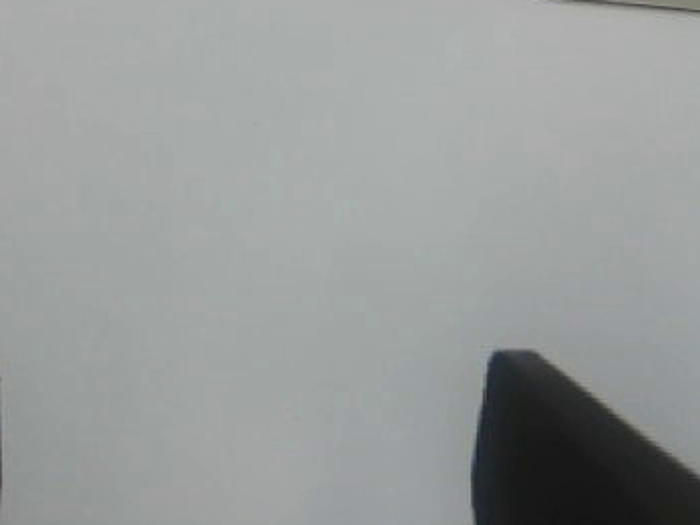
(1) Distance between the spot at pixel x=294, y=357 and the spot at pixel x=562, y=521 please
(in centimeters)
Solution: 26.4 cm
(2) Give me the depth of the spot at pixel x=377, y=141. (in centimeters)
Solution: 41.4 cm
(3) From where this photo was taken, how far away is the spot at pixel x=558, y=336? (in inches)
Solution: 15.0 in
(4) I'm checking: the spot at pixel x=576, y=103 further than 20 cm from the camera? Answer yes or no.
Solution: yes
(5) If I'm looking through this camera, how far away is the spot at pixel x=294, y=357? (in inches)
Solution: 14.3 in
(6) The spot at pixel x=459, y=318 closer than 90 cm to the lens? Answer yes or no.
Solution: yes
